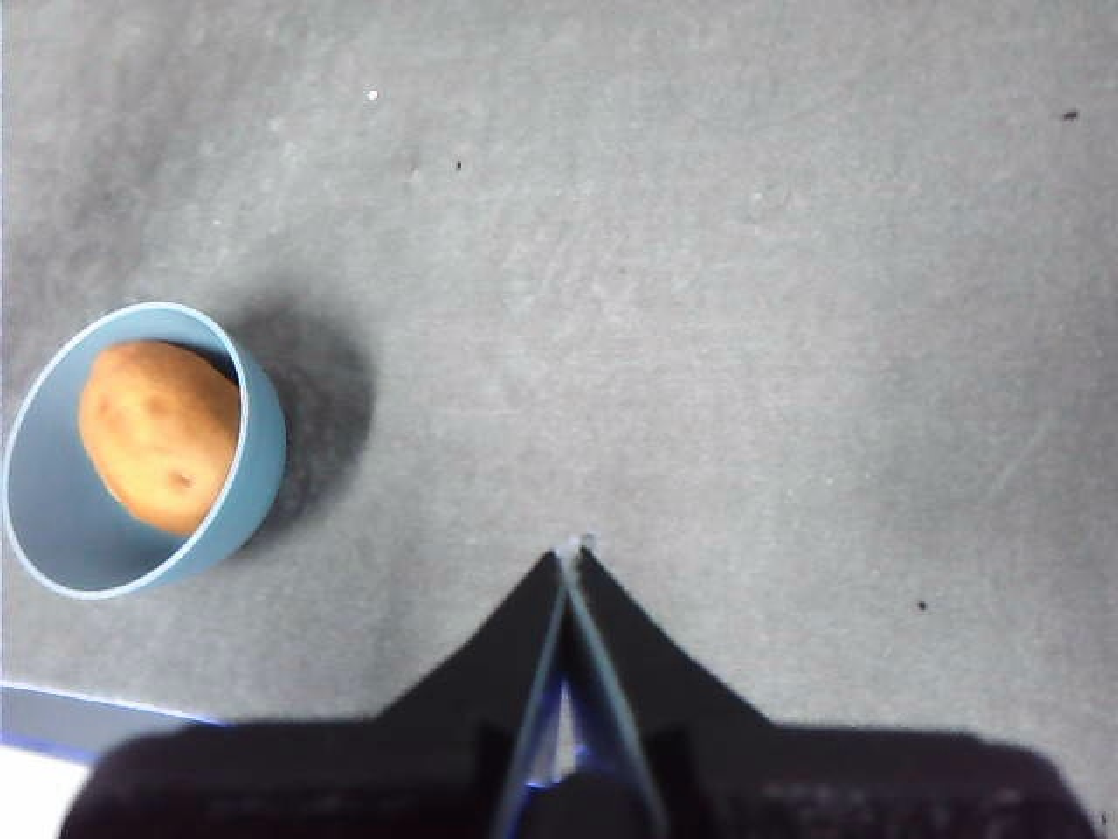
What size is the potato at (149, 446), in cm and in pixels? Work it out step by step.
Real span ≈ 6.6 cm
Opposite edges: (128, 507), (185, 350)
Apparent span = √((185 − 128)² + (507 − 350)²) = 167 px
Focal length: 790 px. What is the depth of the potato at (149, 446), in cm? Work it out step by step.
Depth = focal length × real span ÷ apparent span = 790 × 6.6 ÷ 167 = 31.2 cm
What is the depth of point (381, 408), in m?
0.347
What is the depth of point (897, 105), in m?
0.312
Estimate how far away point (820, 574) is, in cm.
27.6
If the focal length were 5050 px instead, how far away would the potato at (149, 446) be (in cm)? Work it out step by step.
Depth = focal length × real span ÷ apparent span = 5050 × 6.6 ÷ 167 = 199.6 cm
